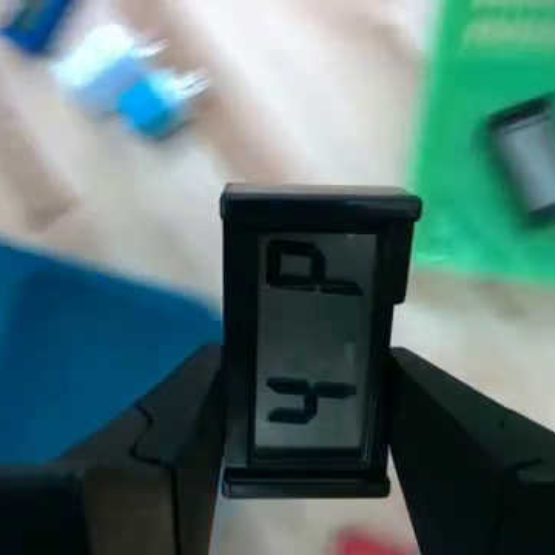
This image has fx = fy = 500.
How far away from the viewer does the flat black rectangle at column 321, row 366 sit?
In camera coordinates, the flat black rectangle at column 321, row 366 has a depth of 9.5 cm.

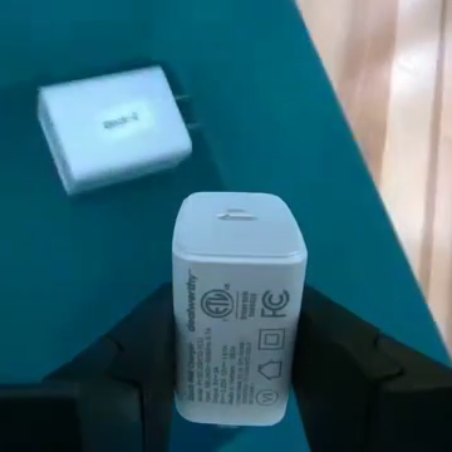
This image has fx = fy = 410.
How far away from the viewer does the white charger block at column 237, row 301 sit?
In camera coordinates, the white charger block at column 237, row 301 has a depth of 7.8 cm.

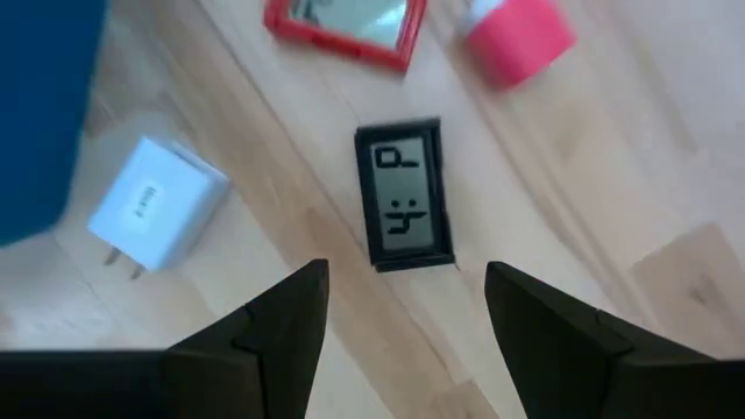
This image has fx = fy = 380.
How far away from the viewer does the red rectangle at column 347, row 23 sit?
In camera coordinates, the red rectangle at column 347, row 23 has a depth of 16.2 cm.

